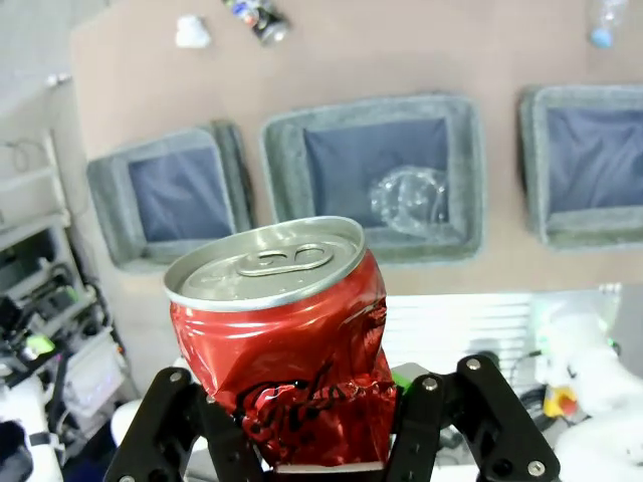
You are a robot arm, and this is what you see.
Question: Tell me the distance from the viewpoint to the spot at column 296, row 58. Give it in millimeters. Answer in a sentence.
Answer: In this image, the depth of the spot at column 296, row 58 is roughly 490 mm.

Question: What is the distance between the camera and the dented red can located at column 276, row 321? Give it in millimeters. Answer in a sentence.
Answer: The depth of the dented red can located at column 276, row 321 is 97 mm.

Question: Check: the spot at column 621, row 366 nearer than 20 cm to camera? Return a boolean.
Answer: False

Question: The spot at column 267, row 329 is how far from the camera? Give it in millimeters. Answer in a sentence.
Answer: The spot at column 267, row 329 has a depth from the camera of 97 mm.

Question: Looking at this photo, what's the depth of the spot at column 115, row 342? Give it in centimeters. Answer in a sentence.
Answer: From the viewpoint of this photo, the spot at column 115, row 342 is 224.1 cm away.

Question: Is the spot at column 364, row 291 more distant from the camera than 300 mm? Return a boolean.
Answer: False

